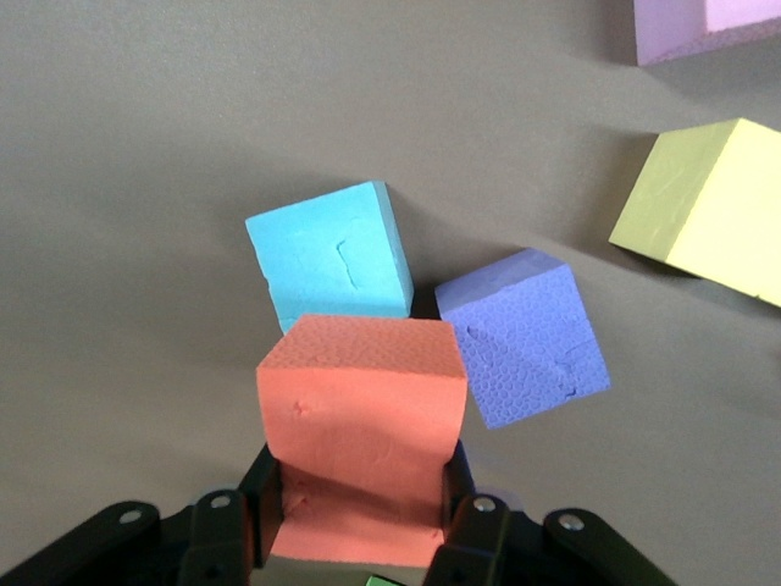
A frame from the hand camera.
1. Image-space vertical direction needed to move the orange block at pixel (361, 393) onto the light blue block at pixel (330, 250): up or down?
up
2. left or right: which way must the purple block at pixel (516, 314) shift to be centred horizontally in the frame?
left
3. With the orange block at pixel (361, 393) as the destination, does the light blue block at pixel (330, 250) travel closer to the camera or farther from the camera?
closer
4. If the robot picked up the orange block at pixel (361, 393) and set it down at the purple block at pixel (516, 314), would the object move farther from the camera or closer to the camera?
farther
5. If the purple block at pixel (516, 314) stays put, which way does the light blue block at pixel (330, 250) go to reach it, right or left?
right
